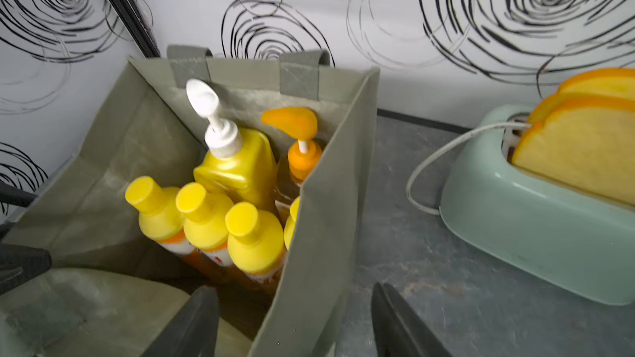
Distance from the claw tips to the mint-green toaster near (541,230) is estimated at 344 mm.
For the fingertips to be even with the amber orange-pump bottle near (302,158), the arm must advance 167 mm.
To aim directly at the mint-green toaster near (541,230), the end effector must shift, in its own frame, down.
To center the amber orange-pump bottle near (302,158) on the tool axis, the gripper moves 6 mm right and 41 mm down.
